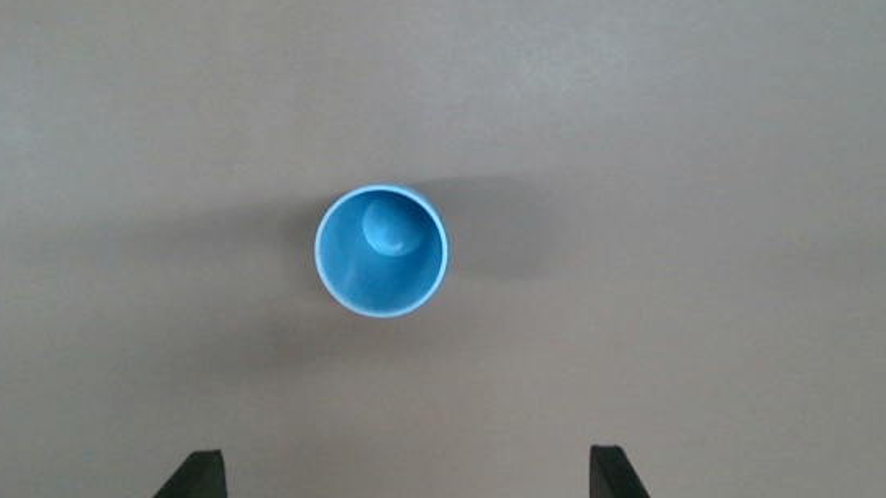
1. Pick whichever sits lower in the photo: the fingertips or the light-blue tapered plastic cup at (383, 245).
The fingertips are lower in the photo.
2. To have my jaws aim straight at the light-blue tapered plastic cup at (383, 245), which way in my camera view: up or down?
Up, in the camera frame.
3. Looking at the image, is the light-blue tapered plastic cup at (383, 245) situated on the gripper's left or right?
For the light-blue tapered plastic cup at (383, 245), it's left.
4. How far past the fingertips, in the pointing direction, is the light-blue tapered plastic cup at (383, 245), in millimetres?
Approximately 306mm.
